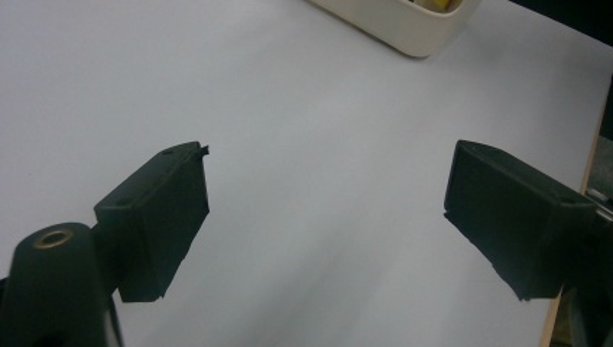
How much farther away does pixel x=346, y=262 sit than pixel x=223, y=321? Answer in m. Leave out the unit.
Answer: 0.026
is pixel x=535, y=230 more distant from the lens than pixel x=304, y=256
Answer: No
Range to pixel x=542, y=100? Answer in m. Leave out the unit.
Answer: 0.299
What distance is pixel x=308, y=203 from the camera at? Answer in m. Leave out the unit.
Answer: 0.200
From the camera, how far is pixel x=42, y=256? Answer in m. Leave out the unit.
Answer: 0.060
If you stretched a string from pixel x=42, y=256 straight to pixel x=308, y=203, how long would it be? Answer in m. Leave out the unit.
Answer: 0.150
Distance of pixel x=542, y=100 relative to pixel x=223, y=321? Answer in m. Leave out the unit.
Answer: 0.337
